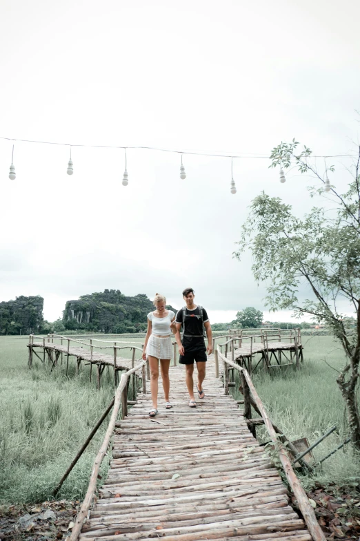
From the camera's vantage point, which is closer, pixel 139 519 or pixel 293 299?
pixel 139 519

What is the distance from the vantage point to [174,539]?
269 centimetres

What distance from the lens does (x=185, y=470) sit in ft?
12.3

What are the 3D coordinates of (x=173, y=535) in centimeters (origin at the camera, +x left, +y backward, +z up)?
(5, -273, -200)

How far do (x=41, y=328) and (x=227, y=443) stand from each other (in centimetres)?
5111

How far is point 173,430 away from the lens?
4.69m

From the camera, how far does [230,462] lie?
12.8 feet

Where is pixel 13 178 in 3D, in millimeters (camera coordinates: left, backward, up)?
(2987, -6480, 1645)

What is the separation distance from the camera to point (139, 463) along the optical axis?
391 centimetres

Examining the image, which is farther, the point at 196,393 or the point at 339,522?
the point at 196,393

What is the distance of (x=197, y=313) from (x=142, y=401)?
2.25m

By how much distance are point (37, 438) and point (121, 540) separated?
501 centimetres

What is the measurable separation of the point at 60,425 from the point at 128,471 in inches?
179

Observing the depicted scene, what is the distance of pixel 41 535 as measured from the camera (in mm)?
4117

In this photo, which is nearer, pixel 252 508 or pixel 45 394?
pixel 252 508

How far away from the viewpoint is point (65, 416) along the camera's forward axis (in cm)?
804

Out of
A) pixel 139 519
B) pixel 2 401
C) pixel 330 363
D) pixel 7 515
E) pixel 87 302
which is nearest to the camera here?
pixel 139 519

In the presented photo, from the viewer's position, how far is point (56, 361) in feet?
54.0

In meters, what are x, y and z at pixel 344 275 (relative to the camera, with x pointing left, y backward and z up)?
(-2.70, -5.92, -0.08)

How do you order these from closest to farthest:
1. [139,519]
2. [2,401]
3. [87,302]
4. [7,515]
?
[139,519], [7,515], [2,401], [87,302]

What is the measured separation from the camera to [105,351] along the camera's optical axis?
24406 mm

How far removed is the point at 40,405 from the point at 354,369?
6.88 meters

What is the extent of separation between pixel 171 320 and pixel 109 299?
54705 millimetres
